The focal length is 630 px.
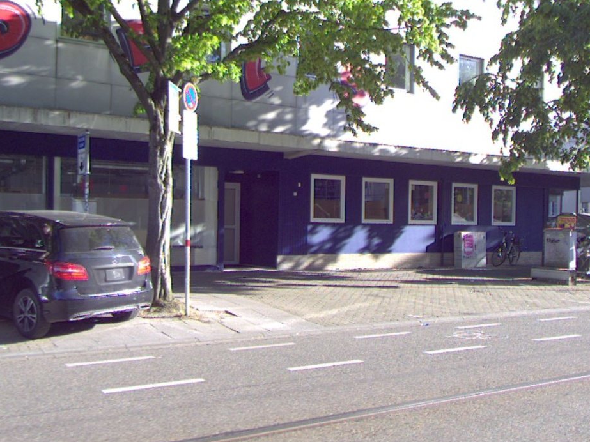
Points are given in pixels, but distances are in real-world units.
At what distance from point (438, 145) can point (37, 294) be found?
12805 millimetres

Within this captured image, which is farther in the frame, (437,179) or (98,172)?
(437,179)

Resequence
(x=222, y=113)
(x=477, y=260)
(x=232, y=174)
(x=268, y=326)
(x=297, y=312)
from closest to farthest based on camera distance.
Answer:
(x=268, y=326), (x=297, y=312), (x=222, y=113), (x=232, y=174), (x=477, y=260)

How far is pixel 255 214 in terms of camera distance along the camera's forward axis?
1781 centimetres

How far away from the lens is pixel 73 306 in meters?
7.88

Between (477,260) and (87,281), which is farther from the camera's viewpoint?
(477,260)

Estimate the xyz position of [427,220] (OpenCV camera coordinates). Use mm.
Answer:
(4191, -21, 20130)

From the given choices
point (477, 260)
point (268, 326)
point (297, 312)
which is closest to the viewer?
point (268, 326)

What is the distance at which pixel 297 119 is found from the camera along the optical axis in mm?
17183

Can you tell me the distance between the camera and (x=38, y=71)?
13.5m

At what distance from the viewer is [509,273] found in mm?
16781

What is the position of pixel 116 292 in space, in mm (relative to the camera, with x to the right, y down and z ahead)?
(-2384, 923, 8289)

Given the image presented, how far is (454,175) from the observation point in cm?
2064

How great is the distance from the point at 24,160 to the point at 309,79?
8.43 metres

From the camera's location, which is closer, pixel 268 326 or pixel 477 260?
pixel 268 326

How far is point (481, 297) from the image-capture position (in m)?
12.5

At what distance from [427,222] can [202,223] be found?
7.76 meters

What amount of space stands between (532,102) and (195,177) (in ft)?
27.7

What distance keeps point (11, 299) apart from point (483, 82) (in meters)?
11.9

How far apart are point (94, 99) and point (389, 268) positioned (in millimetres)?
8491

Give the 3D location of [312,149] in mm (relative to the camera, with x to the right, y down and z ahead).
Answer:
(471, -1911, 17595)

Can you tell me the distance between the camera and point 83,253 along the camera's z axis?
317 inches

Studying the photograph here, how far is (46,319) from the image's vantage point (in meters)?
8.43
